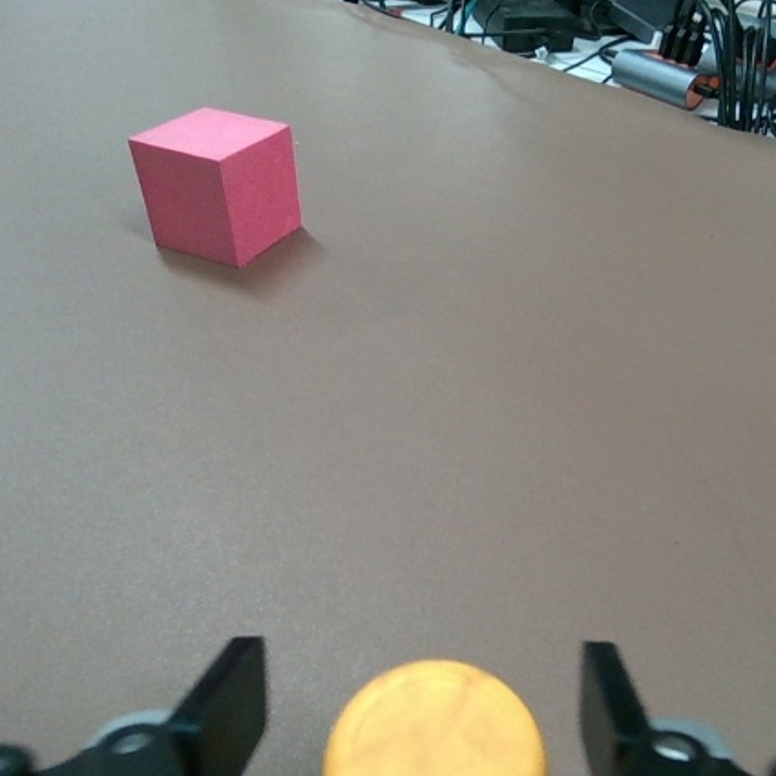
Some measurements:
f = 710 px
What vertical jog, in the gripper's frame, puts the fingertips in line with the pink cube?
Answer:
It's 0.17 meters up.
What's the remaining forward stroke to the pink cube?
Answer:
Looks like 0.20 meters.
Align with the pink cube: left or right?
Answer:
Should be left.
